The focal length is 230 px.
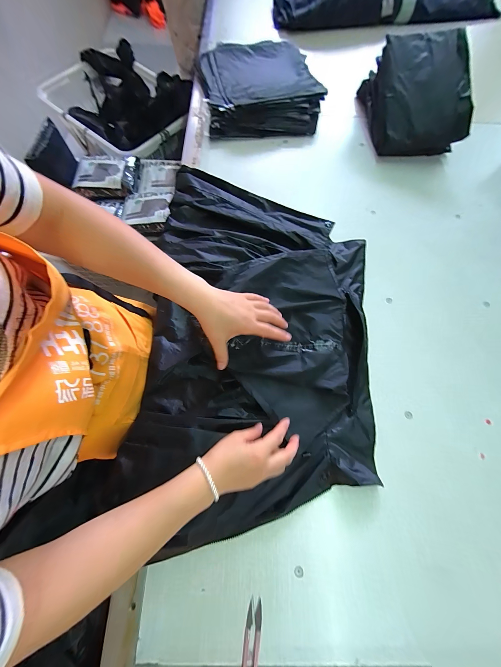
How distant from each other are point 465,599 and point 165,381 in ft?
1.943

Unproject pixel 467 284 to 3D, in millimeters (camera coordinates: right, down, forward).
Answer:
(502, -115, 541)

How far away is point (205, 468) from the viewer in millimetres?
302

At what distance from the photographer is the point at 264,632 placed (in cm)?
34.8

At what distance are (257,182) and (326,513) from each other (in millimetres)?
857

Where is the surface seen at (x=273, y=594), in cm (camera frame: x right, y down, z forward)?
(3.5, 40.2, 36.2)

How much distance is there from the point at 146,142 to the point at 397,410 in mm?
1639

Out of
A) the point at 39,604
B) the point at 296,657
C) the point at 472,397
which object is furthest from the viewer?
the point at 472,397

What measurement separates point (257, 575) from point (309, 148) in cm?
97.5

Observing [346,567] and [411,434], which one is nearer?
[346,567]

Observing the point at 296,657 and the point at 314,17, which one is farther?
the point at 314,17

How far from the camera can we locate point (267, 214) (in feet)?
1.903

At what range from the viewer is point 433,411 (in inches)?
18.07

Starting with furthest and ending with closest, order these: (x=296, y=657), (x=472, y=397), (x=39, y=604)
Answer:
(x=472, y=397)
(x=296, y=657)
(x=39, y=604)

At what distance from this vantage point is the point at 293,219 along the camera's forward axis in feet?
1.874

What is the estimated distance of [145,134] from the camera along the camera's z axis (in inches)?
49.74

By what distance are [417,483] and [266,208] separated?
657 mm

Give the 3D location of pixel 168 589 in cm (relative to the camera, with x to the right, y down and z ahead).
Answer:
(-12.7, 39.6, 36.4)

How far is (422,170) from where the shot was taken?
0.649 metres

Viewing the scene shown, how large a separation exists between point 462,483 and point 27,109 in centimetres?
214.7

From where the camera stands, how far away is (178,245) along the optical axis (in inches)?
19.67

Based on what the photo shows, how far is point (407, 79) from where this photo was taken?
60.0 centimetres
